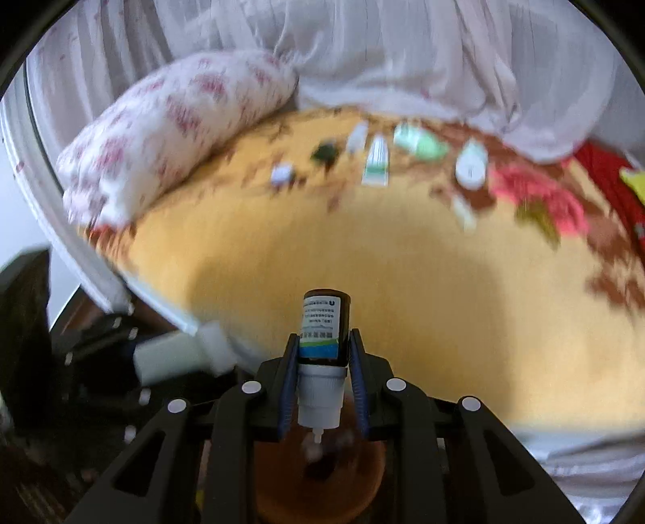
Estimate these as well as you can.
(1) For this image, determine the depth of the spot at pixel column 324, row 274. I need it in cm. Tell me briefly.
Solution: Roughly 19.1cm from the viewpoint.
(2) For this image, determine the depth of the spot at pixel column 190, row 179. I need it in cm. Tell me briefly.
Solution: Roughly 43.6cm from the viewpoint.
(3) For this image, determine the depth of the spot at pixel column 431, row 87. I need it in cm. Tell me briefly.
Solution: Roughly 42.6cm from the viewpoint.
